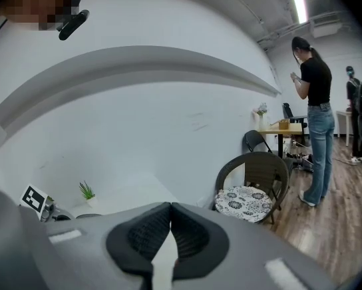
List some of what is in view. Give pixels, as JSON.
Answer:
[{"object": "person", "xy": [313, 115]}]

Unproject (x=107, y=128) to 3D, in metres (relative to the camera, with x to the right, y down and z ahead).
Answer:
(-0.397, -0.097, 0.462)

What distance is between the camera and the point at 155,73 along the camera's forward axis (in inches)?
23.48

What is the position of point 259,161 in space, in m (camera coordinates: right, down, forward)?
(0.648, 0.125, 0.712)

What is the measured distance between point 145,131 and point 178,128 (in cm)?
22.0

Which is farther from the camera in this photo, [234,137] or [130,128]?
[234,137]

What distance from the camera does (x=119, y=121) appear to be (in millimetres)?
495

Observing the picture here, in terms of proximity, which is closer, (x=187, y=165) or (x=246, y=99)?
(x=187, y=165)

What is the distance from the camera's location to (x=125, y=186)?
504 mm

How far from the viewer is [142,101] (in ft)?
1.83

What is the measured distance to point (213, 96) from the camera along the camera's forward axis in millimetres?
856

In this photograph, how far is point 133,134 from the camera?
1.758 ft

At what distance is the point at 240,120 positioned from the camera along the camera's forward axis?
1.07 metres

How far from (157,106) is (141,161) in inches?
14.07

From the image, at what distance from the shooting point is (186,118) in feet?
2.33

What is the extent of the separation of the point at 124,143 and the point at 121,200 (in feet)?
0.98

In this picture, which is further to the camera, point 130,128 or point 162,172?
point 162,172

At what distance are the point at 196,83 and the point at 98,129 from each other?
0.78 meters
